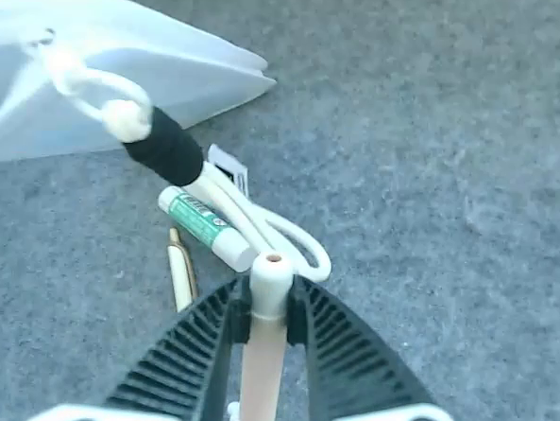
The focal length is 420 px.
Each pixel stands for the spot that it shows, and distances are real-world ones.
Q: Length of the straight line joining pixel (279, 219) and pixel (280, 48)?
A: 14.3 cm
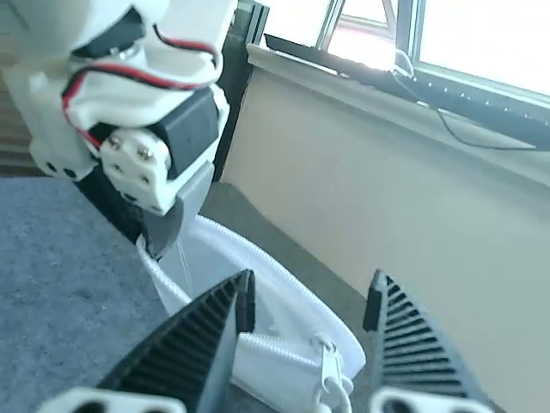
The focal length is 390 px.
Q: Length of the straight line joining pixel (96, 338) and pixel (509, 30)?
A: 80.3 cm
